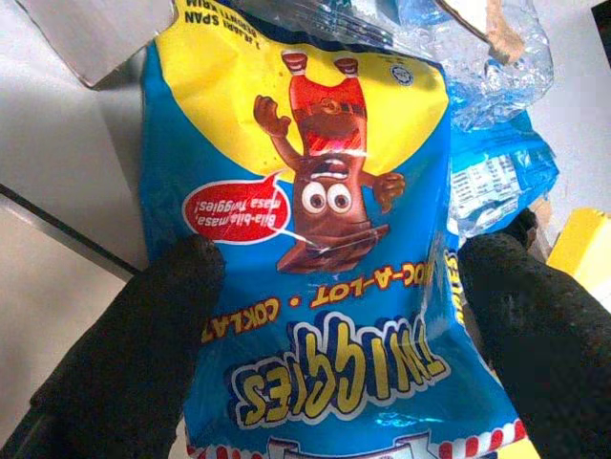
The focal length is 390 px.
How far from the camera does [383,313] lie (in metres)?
0.10

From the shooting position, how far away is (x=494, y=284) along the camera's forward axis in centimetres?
8.5

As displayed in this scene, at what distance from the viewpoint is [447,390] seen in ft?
0.29

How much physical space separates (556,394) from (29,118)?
0.393ft

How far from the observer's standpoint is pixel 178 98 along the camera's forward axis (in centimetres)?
9.6

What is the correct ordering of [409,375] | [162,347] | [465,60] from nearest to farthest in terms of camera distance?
[162,347] → [409,375] → [465,60]

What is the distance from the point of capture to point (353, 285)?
0.333ft

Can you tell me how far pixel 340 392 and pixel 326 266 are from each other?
0.03 m

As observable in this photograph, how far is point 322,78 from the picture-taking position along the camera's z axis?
109mm

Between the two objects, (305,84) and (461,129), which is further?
(461,129)

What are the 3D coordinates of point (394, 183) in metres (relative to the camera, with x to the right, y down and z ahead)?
(0.025, -0.013, 0.110)

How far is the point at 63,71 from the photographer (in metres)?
0.09

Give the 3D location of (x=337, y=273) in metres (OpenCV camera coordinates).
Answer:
(0.008, 0.012, 0.102)

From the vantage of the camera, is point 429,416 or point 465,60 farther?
point 465,60

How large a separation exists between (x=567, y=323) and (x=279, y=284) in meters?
0.06

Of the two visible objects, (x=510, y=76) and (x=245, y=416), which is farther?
(x=510, y=76)

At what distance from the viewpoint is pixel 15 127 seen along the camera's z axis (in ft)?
0.28

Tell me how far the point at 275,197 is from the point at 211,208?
1.6cm

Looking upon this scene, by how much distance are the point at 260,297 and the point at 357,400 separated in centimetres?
3.4

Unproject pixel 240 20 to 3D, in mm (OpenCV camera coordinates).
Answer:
(-18, -56, 104)

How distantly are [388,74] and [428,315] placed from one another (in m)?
0.07

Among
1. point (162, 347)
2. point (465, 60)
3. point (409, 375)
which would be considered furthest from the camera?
point (465, 60)

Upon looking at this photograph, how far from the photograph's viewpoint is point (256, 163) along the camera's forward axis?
0.10 meters
